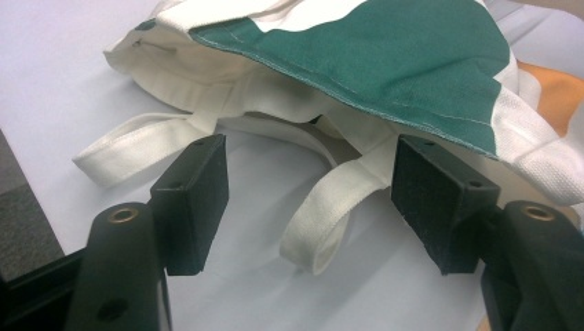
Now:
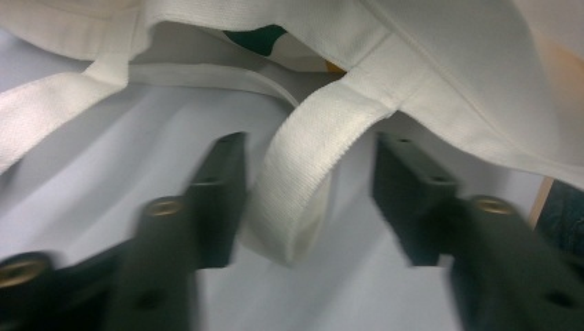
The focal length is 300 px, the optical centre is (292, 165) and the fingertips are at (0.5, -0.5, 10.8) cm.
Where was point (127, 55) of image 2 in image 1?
[217, 115]
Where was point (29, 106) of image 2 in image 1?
[159, 137]
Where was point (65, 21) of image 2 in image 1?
[176, 82]
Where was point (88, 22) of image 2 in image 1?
[191, 85]
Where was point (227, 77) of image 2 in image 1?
[286, 133]
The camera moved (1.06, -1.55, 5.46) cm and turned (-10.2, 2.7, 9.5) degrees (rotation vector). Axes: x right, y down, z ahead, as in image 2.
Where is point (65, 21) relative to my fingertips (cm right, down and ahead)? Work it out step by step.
Same point in image 1: (176, 82)
Lens distortion: small
With the camera's turn undone = (176, 82) rotated by (10.2, -2.7, -9.5) degrees = (134, 43)
Parallax in x = 134 - 65 = 69 px
Pixels from centre = 134 - 292 = -158 px
Depth = (focal length * move right - pixels from centre * move ahead) / parallax = (300 * 1.06 - (-158) * 5.46) / 69 = (318 - (-862.68)) / 69 = 1180.68 / 69 = 17.1 cm
Right of the camera ≈ -13.1 cm
Down from the camera ≈ -8.3 cm
Offset = (right, down, depth) - fingertips = (-13.1, -8.3, 17.1) - (0.5, -0.5, 10.8) = (-13.6, -7.8, 6.3) cm
Between the fingers? no
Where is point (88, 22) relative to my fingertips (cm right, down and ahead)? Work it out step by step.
Same point in image 1: (191, 85)
Lens distortion: small
With the camera's turn undone = (191, 85) rotated by (10.2, -2.7, -9.5) degrees = (151, 43)
Parallax in x = 151 - 88 = 63 px
Pixels from centre = 151 - 292 = -141 px
Depth = (focal length * move right - pixels from centre * move ahead) / parallax = (300 * 1.06 - (-141) * 5.46) / 63 = (318 - (-769.86)) / 63 = 1087.86 / 63 = 17.3 cm
Right of the camera = (x - centre x) * depth / focal length = (88 - 292) * 17.3 / 300 = -11.8 cm
Down from the camera = (y - centre y) * depth / focal length = (22 - 165) * 17.3 / 300 = -8.2 cm
Offset = (right, down, depth) - fingertips = (-11.8, -8.2, 17.3) - (0.5, -0.5, 10.8) = (-12.3, -7.7, 6.5) cm
Between the fingers? no
